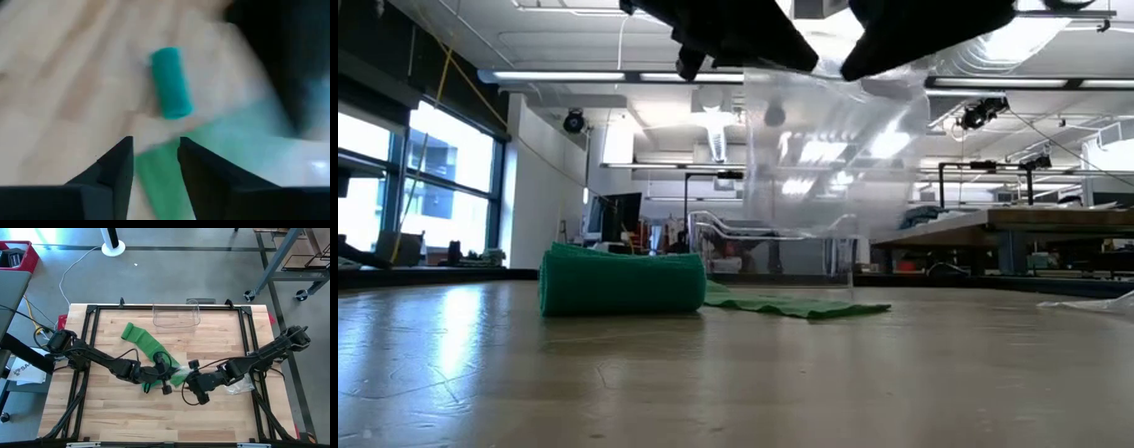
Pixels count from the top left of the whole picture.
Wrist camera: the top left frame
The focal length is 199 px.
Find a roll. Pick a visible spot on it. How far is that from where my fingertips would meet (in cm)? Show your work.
Where the fingertips would meet: pixel (158, 144), depth ≈ 10.9 cm
Roll: pixel (171, 83), depth ≈ 28.2 cm
Forward = object depth − fingertip depth = 28.2 − 10.9 = 17.3 cm
Right of the fingertips ≈ 3.5 cm
Down from the fingertips ≈ -5.8 cm
Total distance = √(forward² + right² + down²) = √(17.3² + 3.5² + (-5.8)²) = 18.6 cm
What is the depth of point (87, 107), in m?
0.27
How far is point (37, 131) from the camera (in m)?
0.24
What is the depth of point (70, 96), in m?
0.27
